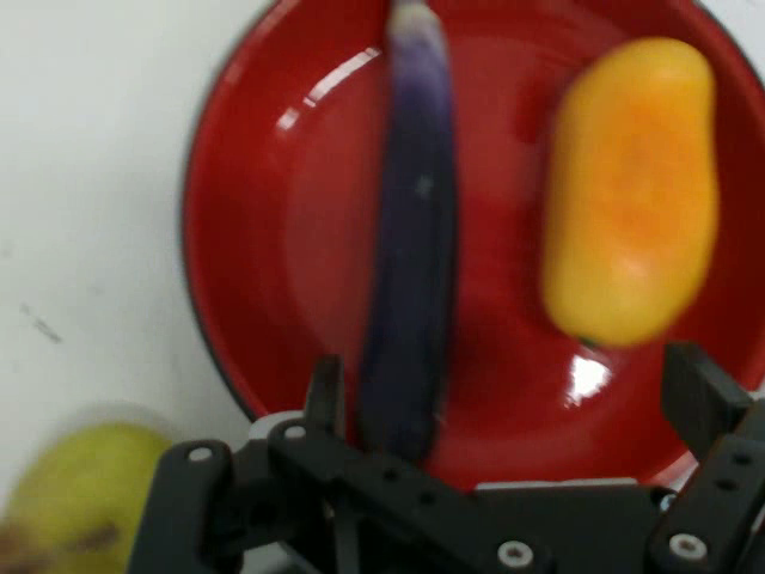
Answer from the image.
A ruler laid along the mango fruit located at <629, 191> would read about 109 millimetres.
